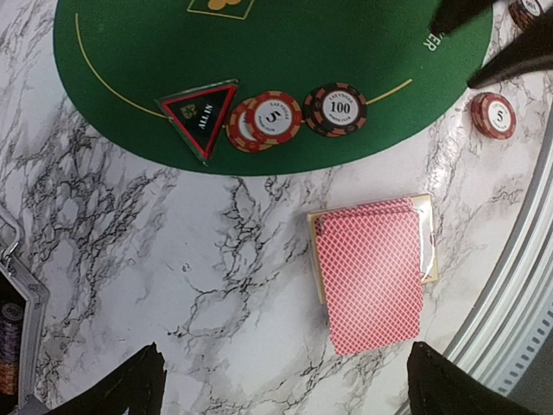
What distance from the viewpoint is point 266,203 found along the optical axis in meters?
0.215

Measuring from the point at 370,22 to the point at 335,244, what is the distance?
18.3 centimetres

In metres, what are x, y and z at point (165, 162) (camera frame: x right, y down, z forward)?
(-0.091, -0.040, 0.215)

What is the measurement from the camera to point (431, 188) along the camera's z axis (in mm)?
208

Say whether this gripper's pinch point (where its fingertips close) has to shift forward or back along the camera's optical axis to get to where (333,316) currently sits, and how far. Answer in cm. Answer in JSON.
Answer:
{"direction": "forward", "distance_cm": 8.9}

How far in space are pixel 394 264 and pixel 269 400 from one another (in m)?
0.167

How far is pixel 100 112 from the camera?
215 mm

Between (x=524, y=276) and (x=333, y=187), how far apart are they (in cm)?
21.1

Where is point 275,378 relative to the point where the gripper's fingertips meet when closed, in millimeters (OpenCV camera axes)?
(-7, 89, 131)

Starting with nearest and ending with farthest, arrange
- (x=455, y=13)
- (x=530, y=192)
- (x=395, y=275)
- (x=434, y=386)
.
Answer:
(x=434, y=386), (x=455, y=13), (x=395, y=275), (x=530, y=192)

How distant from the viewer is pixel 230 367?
22.5 centimetres

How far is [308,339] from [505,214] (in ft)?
0.666

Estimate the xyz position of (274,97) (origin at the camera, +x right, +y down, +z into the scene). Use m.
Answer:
(-0.005, -0.083, 0.198)

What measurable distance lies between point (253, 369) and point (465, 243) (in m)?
0.208

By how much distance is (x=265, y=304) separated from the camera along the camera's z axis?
22.0 centimetres

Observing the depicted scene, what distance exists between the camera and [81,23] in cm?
21.0

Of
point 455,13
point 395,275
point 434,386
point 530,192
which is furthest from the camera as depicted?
point 530,192

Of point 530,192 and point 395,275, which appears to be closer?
point 395,275

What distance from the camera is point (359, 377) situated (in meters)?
0.221

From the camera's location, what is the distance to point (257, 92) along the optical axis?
0.208 meters

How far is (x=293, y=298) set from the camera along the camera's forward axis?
0.717 feet

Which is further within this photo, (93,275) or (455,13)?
(93,275)

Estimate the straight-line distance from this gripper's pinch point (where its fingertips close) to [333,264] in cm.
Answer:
9.4

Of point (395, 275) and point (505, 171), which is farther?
point (505, 171)

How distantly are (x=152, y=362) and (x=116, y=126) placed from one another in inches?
8.06

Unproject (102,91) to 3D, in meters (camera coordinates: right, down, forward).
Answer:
(-0.162, -0.110, 0.213)

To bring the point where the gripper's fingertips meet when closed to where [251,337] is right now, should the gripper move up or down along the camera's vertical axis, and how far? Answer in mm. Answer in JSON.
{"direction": "down", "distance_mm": 48}
